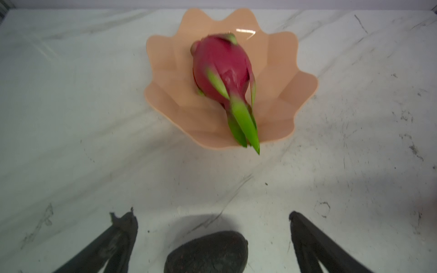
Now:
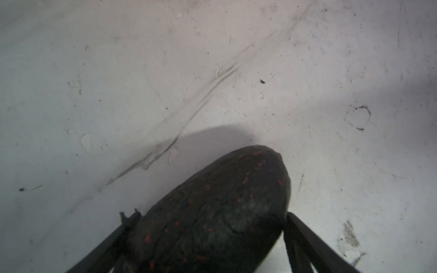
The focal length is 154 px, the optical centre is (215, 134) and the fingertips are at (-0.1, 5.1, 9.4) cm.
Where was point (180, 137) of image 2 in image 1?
[223, 211]
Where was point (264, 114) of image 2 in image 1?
[267, 202]
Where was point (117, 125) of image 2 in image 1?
[193, 202]
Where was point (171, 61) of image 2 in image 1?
[221, 170]
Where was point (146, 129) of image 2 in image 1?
[207, 205]
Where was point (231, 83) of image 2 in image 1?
[250, 183]
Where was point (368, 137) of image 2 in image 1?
[329, 222]
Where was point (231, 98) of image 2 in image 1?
[250, 192]
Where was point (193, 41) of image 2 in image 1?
[232, 160]
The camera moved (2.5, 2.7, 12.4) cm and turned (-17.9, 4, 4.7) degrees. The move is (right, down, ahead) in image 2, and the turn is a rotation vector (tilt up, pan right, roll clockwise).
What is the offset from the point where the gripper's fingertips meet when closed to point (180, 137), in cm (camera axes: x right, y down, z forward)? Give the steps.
Match in image 1: (223, 211)
Lens distortion: small
With the camera's turn undone = (223, 211) rotated by (17.9, -4, -4.7) degrees = (216, 157)
Disparity in x = 216 - 180 = 36 px
Pixels from centre = 216 - 215 = 1 px
Depth = (focal length * move right - pixels from centre * move ahead) / disparity = (154 * 2.5 - 1 * 12.4) / 36 = (385 - 12.4) / 36 = 372.6 / 36 = 10.4 cm
Right of the camera = (x - centre x) * depth / focal length = (180 - 215) * 10.4 / 154 = -2.4 cm
Down from the camera = (y - centre y) * depth / focal length = (137 - 134) * 10.4 / 154 = 0.2 cm
From the fingertips = (right, down, depth) - fingertips = (-2.4, 0.2, 10.4) - (-0.1, 5.1, 9.4) = (-2.3, -4.9, 1.0) cm
Would the fingertips close on that exact spot? no
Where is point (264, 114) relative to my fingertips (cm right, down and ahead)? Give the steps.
Match in image 1: (267, 202)
Lens distortion: small, but non-square pixels can throw off triangulation
Estimated depth ≈ 11.6 cm
Right of the camera ≈ 3.8 cm
Down from the camera ≈ -1.4 cm
From the fingertips = (right, down, depth) - fingertips = (3.8, -1.4, 11.6) - (-0.1, 5.1, 9.4) = (3.9, -6.5, 2.2) cm
Would the fingertips close on that exact spot? no
